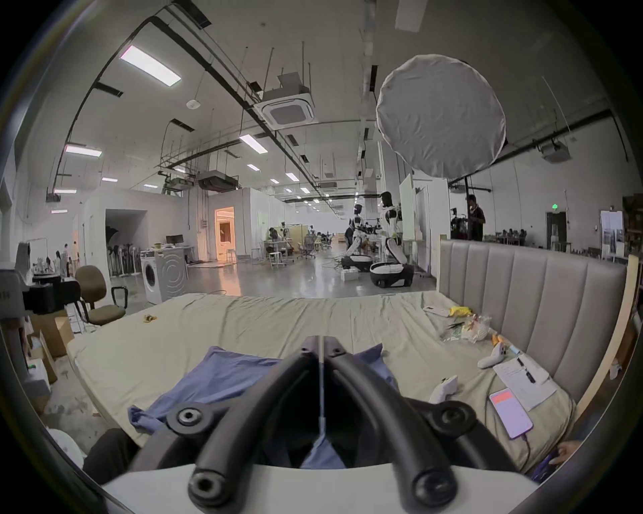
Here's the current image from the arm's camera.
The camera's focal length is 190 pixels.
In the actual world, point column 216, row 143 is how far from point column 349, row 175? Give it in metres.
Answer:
About 6.02 metres.
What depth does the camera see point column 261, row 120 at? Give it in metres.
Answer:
About 3.60 metres.
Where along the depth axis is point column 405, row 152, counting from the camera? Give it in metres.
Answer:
About 1.11 metres.
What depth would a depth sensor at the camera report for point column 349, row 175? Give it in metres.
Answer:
About 8.18 metres.
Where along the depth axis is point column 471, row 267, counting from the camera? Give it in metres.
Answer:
About 0.73 metres.
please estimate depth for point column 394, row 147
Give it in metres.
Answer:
About 1.13 metres.
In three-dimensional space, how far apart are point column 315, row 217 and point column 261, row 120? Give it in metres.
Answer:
About 4.74 metres.
